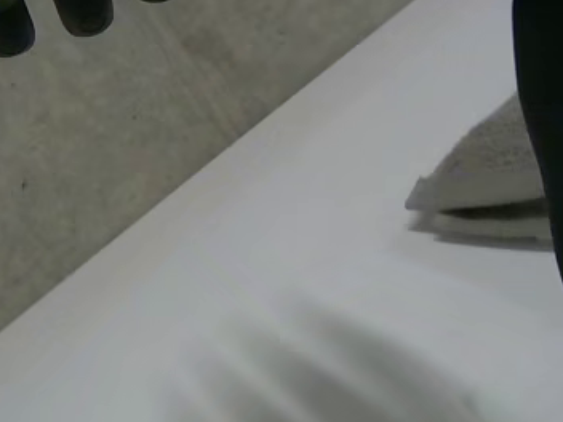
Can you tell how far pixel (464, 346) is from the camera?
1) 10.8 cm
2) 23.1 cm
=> 2)
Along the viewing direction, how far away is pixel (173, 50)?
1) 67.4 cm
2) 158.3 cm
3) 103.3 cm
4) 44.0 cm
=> 1)
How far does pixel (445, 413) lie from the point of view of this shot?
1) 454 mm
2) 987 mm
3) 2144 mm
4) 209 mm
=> 4)
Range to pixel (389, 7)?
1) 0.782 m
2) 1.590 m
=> 1)
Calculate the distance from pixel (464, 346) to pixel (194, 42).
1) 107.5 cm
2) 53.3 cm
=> 2)
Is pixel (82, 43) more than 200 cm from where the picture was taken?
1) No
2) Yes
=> 1)
